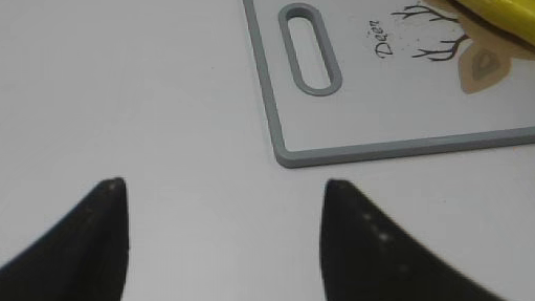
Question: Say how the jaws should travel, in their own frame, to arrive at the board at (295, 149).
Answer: right by 2.2 in, down by 4.3 in, forward by 9.4 in

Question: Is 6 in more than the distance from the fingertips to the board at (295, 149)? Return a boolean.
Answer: false

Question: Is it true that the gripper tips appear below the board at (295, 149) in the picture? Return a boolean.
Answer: true

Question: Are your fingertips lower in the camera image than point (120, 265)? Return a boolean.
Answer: false

